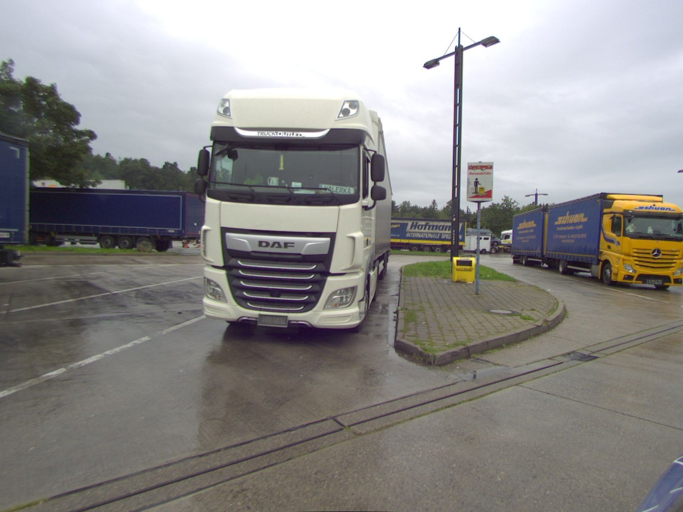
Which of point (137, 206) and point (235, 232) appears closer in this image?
point (235, 232)

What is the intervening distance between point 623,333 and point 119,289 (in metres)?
11.4

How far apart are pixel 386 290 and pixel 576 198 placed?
15243 mm

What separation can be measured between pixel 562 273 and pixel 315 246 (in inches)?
820

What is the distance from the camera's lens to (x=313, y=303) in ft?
20.1

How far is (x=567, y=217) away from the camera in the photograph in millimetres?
23736

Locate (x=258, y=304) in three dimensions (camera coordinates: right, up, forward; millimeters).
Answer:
(-1242, -690, 6345)

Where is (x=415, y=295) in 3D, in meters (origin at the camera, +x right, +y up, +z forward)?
(1.89, -0.98, 10.79)

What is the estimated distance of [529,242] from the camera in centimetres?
3092

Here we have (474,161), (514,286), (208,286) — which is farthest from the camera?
(514,286)

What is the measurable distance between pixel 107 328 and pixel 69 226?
26320 mm

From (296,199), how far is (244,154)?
2.10m

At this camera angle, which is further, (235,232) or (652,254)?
(652,254)

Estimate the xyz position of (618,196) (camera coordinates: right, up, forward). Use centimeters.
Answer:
(1227, 256, 1860)

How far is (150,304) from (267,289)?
3.99 meters

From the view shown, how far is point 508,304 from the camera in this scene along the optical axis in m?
9.90

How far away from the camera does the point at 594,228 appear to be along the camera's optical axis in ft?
65.9

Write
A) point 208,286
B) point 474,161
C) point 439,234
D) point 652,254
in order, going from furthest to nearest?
point 439,234, point 652,254, point 474,161, point 208,286

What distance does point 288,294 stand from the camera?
6235 millimetres

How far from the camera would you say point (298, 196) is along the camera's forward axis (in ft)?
20.0

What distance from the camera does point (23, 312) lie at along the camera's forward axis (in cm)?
772

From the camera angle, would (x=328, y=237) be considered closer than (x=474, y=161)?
Yes

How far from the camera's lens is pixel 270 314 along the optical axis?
6213mm
